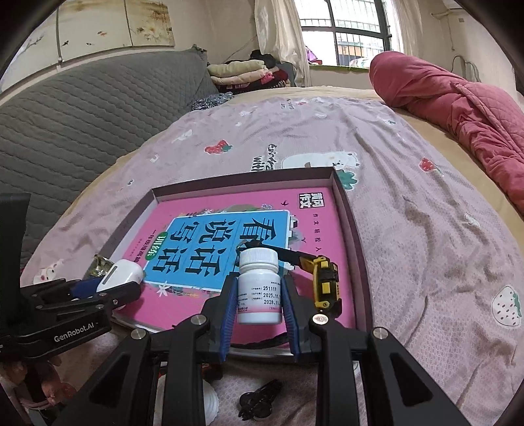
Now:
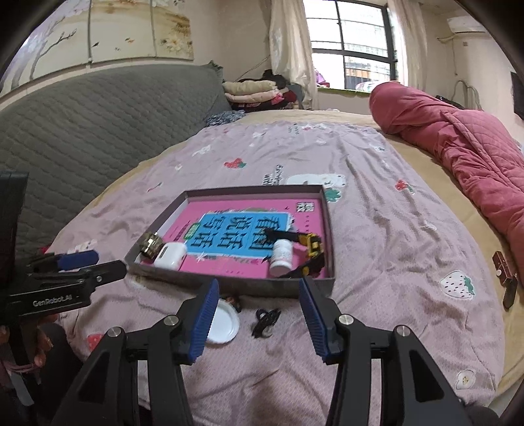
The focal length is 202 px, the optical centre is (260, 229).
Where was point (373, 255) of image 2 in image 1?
[415, 274]
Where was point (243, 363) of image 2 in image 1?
out of view
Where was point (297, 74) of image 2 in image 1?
[287, 52]
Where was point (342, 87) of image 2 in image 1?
[335, 64]
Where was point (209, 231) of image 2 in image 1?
[177, 246]
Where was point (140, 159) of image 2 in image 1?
[118, 155]
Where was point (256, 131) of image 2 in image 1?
[244, 109]
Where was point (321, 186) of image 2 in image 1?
[331, 168]
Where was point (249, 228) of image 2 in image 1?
[231, 239]
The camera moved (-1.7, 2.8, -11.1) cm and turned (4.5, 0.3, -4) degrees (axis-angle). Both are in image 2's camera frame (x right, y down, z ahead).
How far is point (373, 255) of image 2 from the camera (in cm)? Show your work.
Match in image 1: (415, 274)
Lens distortion: too large to triangulate
Depth ≈ 25.6 cm
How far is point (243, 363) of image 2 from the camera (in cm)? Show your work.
Match in image 1: out of view, so can't triangulate
Depth ≈ 17.0 cm
